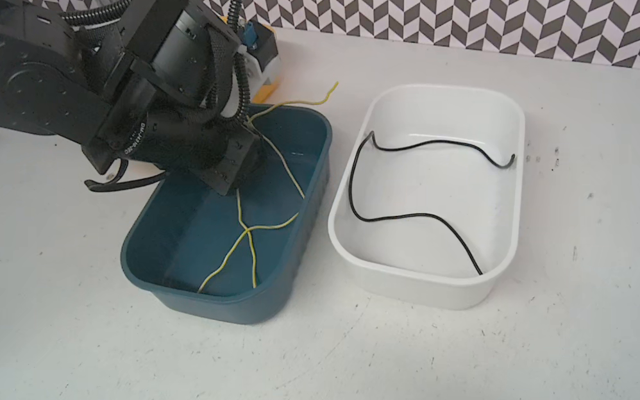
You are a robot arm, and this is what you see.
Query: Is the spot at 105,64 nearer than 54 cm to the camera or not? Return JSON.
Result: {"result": true}
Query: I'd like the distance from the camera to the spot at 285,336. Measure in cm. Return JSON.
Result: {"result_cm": 42.1}
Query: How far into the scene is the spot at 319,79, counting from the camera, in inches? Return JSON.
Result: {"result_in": 26.3}
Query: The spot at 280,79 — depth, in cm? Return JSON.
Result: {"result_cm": 68.6}
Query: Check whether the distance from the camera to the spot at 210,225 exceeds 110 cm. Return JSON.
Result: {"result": false}
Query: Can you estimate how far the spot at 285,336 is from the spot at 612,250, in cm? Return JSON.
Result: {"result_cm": 33.2}
